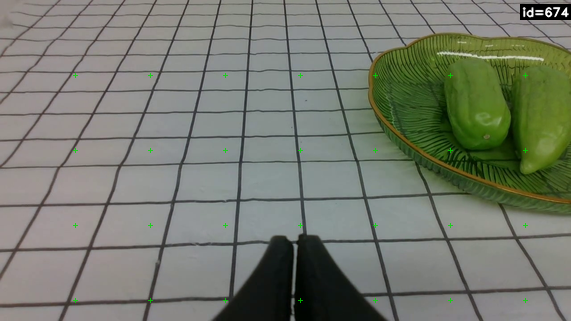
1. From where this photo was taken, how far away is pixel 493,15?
56.8 centimeters
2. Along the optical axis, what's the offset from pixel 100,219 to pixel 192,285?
-3.7 centimeters
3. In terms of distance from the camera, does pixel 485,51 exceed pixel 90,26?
no
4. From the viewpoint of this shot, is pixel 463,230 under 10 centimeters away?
no
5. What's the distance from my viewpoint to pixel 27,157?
32.9 centimeters
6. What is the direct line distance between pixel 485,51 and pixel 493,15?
19.8 centimeters
